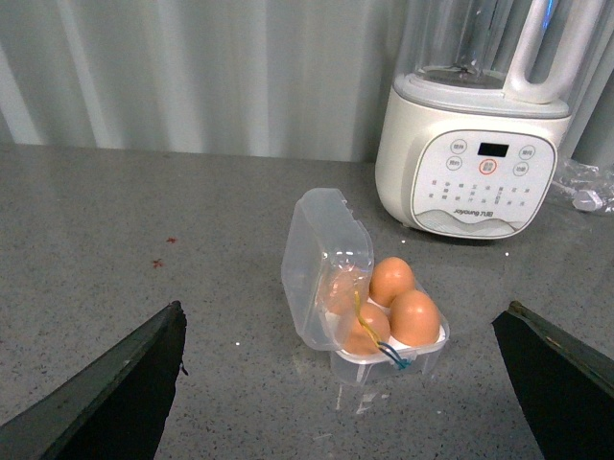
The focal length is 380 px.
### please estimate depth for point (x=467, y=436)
270 mm.

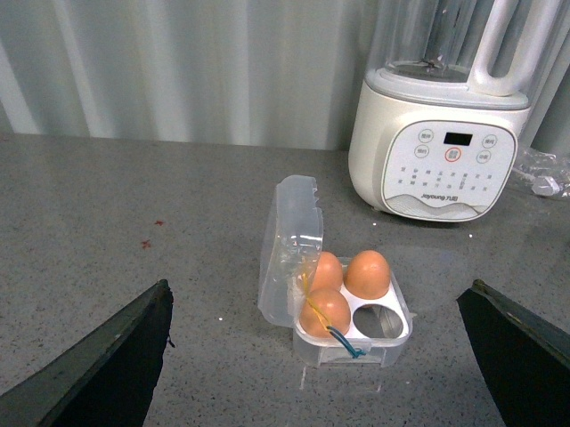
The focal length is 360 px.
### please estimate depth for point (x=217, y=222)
472 mm.

